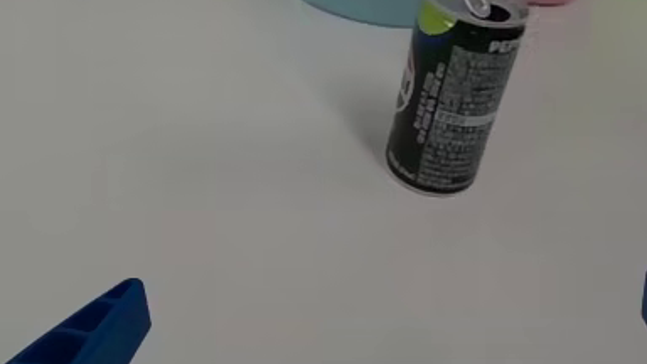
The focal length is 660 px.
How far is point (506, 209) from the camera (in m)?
0.351
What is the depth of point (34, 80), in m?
0.370
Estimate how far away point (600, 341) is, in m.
0.287
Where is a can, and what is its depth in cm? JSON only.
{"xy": [455, 86], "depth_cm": 31.4}
